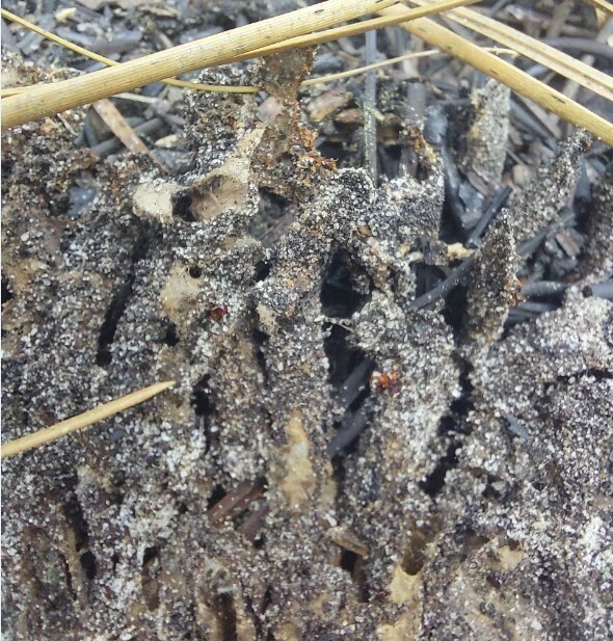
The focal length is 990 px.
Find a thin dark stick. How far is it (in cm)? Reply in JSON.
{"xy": [444, 285], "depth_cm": 12.8}
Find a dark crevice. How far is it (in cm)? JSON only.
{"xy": [118, 305], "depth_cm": 12.7}
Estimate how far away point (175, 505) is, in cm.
12.4
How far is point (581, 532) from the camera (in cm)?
12.3
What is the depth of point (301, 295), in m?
0.121
